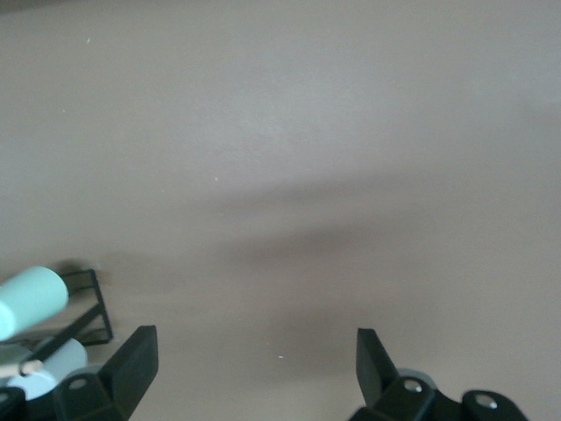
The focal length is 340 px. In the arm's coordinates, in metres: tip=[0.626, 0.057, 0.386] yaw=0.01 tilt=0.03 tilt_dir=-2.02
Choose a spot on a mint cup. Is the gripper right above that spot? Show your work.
Mint cup: pixel (31, 296)
Where the gripper would land: (277, 213)
Error right in the picture ≈ -0.315 m
Error up in the picture ≈ -0.085 m
Picture right, in the arm's axes = (cos(yaw), sin(yaw)) = (cos(0.01), sin(0.01)) = (1.000, 0.010)
Picture up, in the arm's axes = (-sin(yaw), cos(yaw)) = (-0.010, 1.000)
Move = error right · picture right + error up · picture up = -0.315 · (1.000, 0.010) + (-0.085) · (-0.010, 1.000) = (-0.314, -0.088) m
New position = tip + move = (0.626, 0.057) + (-0.314, -0.088) = (0.312, -0.031) m
Length of the move = √((-0.314)² + (-0.088)²) = 0.326 m
Lined up (within 0.02 m)? 0.326 ≥ 0.02, so no
